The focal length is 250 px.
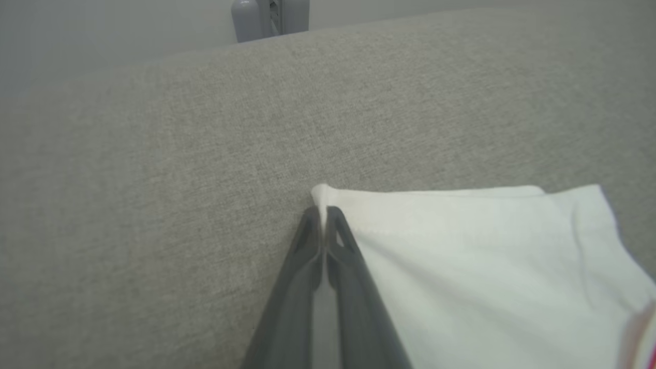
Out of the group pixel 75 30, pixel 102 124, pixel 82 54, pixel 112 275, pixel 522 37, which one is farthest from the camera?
pixel 82 54

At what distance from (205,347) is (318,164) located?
0.068 m

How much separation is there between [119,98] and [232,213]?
0.075 m

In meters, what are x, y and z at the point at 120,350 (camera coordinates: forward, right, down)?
(0.065, -0.057, 0.045)

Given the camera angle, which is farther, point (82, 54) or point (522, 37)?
point (82, 54)

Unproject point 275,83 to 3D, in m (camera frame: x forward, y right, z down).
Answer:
(0.117, -0.024, -0.046)

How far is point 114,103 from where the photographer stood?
0.341ft

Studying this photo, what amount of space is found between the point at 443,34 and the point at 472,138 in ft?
0.259

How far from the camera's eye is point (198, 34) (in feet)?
1.250

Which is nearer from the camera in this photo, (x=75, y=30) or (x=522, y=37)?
(x=522, y=37)

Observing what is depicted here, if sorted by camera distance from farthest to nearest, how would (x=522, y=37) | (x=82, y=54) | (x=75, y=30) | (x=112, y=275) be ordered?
(x=82, y=54) → (x=75, y=30) → (x=522, y=37) → (x=112, y=275)

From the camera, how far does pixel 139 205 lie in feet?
0.274

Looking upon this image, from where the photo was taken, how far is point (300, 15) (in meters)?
0.425

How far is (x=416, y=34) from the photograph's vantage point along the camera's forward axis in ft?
0.491

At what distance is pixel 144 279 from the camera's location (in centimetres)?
7.3

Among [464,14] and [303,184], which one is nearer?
[303,184]

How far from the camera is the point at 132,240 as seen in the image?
7.8cm

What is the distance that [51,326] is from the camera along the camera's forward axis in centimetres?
6.5

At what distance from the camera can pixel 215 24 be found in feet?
1.238

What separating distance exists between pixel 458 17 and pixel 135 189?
0.675 ft

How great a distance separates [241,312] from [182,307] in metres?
0.017

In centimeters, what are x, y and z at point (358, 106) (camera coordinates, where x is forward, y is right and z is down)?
(11.4, 1.4, -3.5)

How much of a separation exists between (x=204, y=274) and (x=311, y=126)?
67mm
